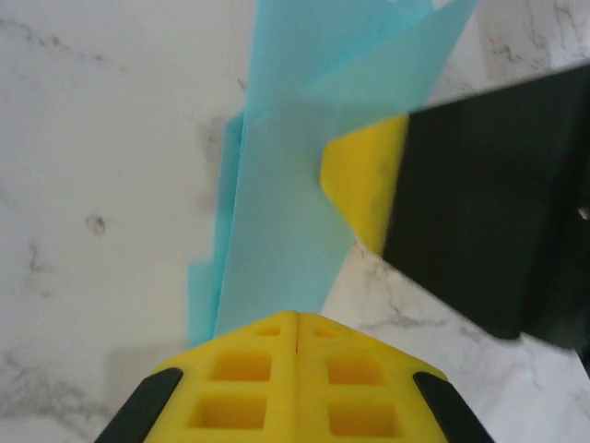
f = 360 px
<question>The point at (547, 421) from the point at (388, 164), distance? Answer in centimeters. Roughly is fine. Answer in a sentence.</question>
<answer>As the crow flies, the point at (547, 421) to the point at (388, 164) is 20 cm.</answer>
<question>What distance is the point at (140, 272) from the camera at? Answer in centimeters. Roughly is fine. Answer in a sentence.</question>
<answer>The estimated depth of the point at (140, 272) from the camera is 10 cm.</answer>
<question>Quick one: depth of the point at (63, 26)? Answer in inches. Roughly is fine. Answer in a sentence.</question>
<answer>The camera sees the point at (63, 26) at a depth of 3 in.</answer>
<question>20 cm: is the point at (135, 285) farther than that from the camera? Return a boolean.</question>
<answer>false</answer>
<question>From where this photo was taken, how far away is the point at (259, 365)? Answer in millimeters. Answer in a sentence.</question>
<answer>The point at (259, 365) appears at a camera distance of 70 mm.</answer>
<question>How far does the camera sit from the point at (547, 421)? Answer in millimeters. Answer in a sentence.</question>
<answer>The point at (547, 421) sits 198 mm from the camera.</answer>
